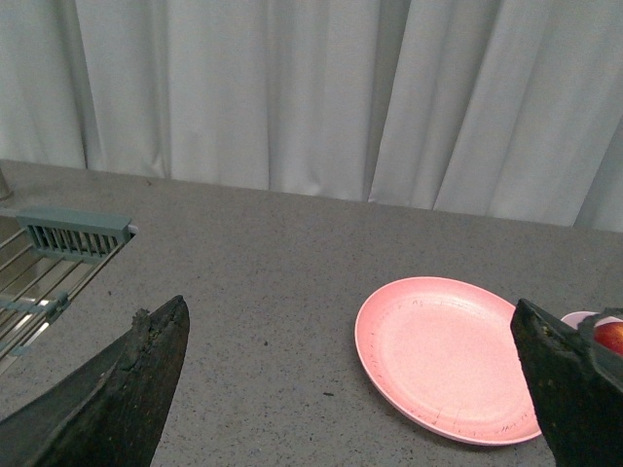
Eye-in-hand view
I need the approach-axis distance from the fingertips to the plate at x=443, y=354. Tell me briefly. About 243 millimeters.
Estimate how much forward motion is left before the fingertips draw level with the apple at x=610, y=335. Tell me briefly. That'd be 223 millimeters.
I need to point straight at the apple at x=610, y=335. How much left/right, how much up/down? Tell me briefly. Adjust 308 millimeters right and 225 millimeters down.
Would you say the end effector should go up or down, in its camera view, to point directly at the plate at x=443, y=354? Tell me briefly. The gripper should go down.
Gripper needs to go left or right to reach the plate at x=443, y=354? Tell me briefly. Pretty sure it's right.
